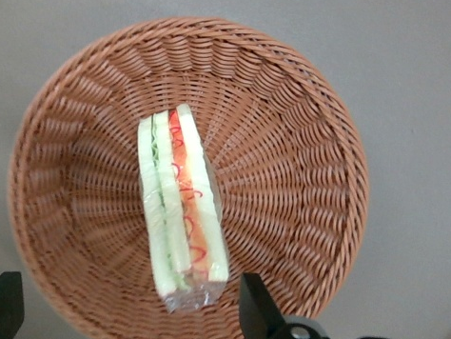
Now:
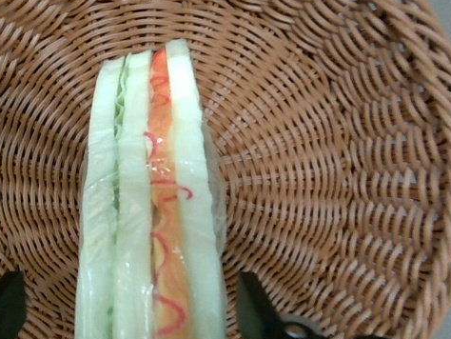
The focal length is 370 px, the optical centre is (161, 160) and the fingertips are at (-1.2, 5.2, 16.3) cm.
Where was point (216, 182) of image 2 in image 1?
[214, 186]
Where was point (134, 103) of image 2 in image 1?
[163, 146]
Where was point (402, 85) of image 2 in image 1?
[317, 118]
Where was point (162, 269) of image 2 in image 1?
[192, 233]
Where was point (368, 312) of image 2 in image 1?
[318, 255]
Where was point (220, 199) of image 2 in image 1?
[217, 195]
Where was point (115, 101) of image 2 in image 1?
[151, 145]
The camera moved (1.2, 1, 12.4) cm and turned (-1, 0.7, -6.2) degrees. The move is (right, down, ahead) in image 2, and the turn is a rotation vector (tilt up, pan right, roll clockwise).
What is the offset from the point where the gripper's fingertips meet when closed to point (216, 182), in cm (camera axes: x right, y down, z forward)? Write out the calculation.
In image 1: (214, 186)
Lens distortion: small
Corrected for the turn = (214, 186) rotated by (1, -0.7, 6.2) degrees = (207, 185)
Disparity in x = 207 - 216 = -9 px, too small to triangulate
Depth by eye ~ 16.3 cm
Right of the camera = (x - centre x) * depth / focal length = (216 - 161) * 16.3 / 370 = 2.4 cm
Down from the camera = (y - centre y) * depth / focal length = (182 - 160) * 16.3 / 370 = 1.0 cm
From the fingertips = (right, down, depth) - fingertips = (2.4, 1.0, 16.3) - (-1.2, 5.2, 16.3) = (3.6, -4.2, 0.0) cm
Between the fingers? no
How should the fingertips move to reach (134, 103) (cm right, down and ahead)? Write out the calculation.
In image 1: (163, 146)
Lens distortion: small
Corrected for the turn = (163, 146) rotated by (1, -0.7, 6.2) degrees = (160, 140)
Disparity in y = 140 - 103 = 37 px
Pixels from centre = 140 - 160 = -20 px
Depth = (focal length * move down - pixels from centre * move ahead) / disparity = (370 * 1 - (-20) * 12.4) / 37 = (370 - (-248)) / 37 = 618 / 37 = 16.7 cm
Right of the camera = (x - centre x) * depth / focal length = (134 - 161) * 16.7 / 370 = -1.2 cm
Down from the camera = (y - centre y) * depth / focal length = (103 - 160) * 16.7 / 370 = -2.6 cm
From the fingertips = (right, down, depth) - fingertips = (-1.2, -2.6, 16.7) - (-1.2, 5.2, 16.3) = (0.0, -7.8, 0.4) cm
Between the fingers? no
